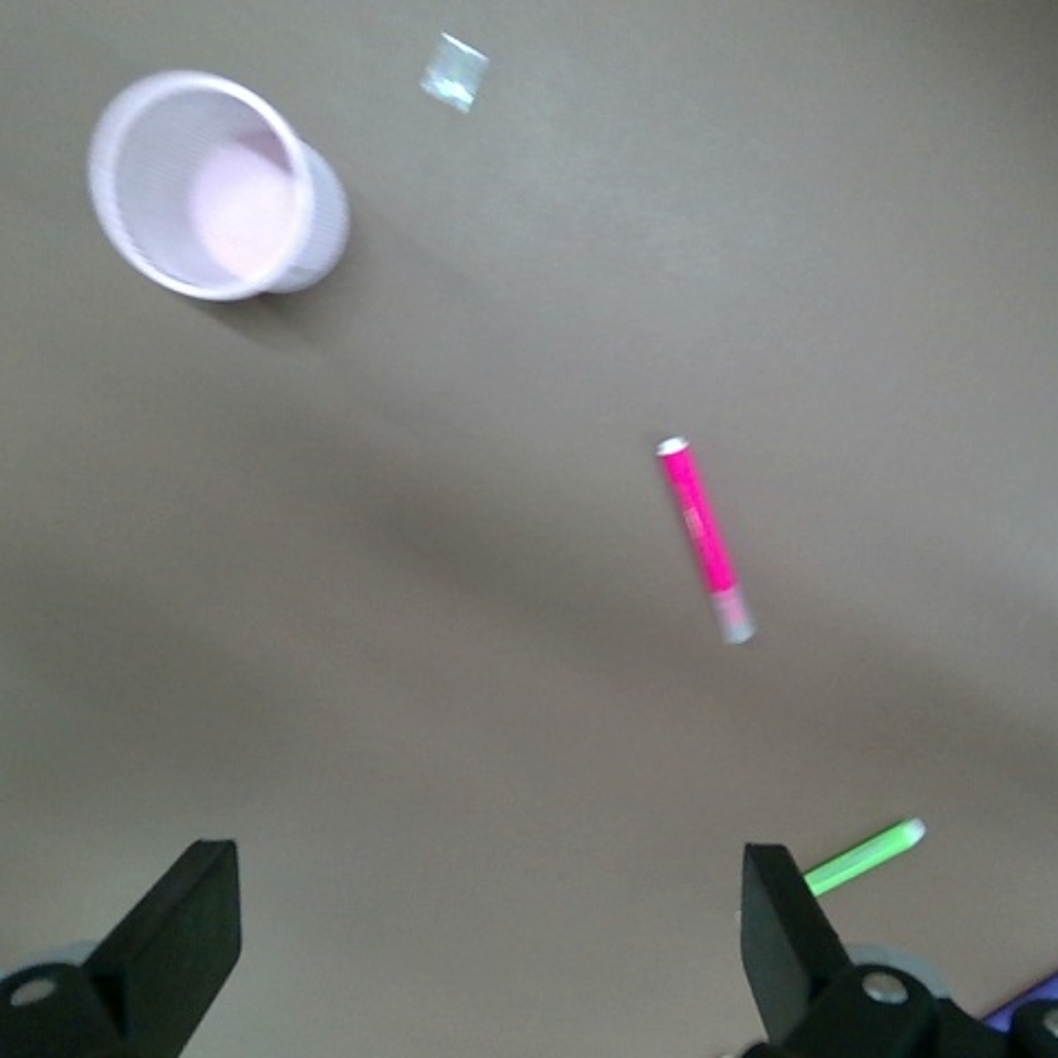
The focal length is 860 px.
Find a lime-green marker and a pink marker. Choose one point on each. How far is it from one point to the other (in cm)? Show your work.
Lime-green marker: at (900, 836), depth ≈ 56.7 cm
Pink marker: at (732, 618), depth ≈ 52.7 cm
Difference in the image plane ≈ 19.3 cm
Depth difference = 56.7 - 52.7 = 4.0 cm
Straight-line distance = √(difference in the image plane² + depth difference²) = √(19.3² + 4.0²) = 19.7 cm
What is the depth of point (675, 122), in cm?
45.2
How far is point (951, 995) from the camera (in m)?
0.613
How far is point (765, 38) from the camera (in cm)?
44.2
